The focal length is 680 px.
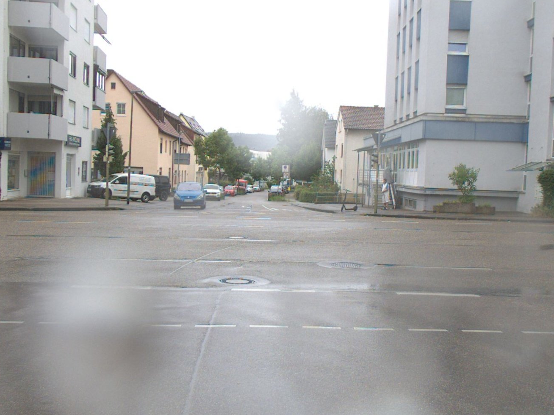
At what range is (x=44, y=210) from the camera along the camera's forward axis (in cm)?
3138

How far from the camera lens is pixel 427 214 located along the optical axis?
3254 cm

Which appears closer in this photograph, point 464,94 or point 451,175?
point 451,175

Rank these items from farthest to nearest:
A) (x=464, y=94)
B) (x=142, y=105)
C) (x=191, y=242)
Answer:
(x=142, y=105), (x=464, y=94), (x=191, y=242)

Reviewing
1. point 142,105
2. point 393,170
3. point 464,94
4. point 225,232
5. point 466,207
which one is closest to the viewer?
point 225,232

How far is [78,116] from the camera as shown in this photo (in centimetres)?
4322

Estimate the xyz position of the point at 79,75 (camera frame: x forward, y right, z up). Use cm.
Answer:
(4302, -1248, 796)

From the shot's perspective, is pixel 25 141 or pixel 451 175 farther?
pixel 25 141

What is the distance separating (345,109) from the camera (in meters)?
77.9

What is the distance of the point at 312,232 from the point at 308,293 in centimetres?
1105

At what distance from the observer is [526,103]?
37314mm

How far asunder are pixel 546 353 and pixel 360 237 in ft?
46.8

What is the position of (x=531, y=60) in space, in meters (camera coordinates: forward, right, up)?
(37.15, 13.71, 7.57)

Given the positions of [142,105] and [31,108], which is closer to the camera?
[31,108]

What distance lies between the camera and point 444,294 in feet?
40.5

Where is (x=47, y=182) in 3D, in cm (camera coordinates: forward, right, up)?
(3941, -1329, 136)

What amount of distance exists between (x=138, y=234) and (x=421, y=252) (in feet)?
28.7

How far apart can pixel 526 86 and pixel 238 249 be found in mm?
25188

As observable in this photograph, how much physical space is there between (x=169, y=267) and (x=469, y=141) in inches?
1037

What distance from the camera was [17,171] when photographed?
38.7m

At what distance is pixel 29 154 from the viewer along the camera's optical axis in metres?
39.3

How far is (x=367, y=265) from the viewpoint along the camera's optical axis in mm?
15625

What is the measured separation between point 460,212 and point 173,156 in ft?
158
